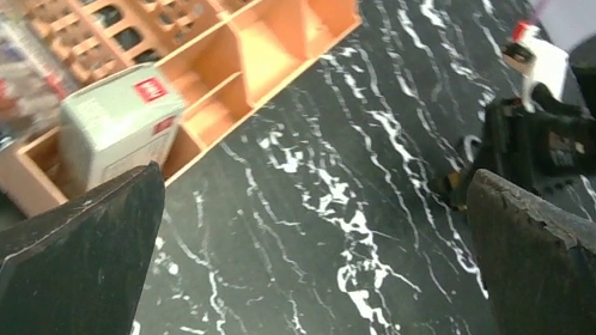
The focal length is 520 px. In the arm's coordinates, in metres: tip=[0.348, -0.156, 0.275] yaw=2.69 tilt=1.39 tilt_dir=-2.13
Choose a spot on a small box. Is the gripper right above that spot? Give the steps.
Small box: at (121, 114)
Going straight down, the gripper lands at: (111, 293)
Error right in the image ~ -0.035 m
Error up in the image ~ 0.067 m
Image right, in the arm's axes = (cos(yaw), sin(yaw)) = (cos(2.69), sin(2.69)) = (-0.900, 0.436)
Image up, in the arm's axes = (-sin(yaw), cos(yaw)) = (-0.436, -0.900)
Move = error right * image right + error up * image up = -0.035 * (-0.900, 0.436) + 0.067 * (-0.436, -0.900) = (0.002, -0.076) m
New position = tip + move = (0.348, -0.156) + (0.002, -0.076) = (0.350, -0.232) m
Distance to move = sqrt(0.002**2 + (-0.076)**2) = 0.076 m
Lined up (within 0.02 m)? 0.076 >= 0.02, so no
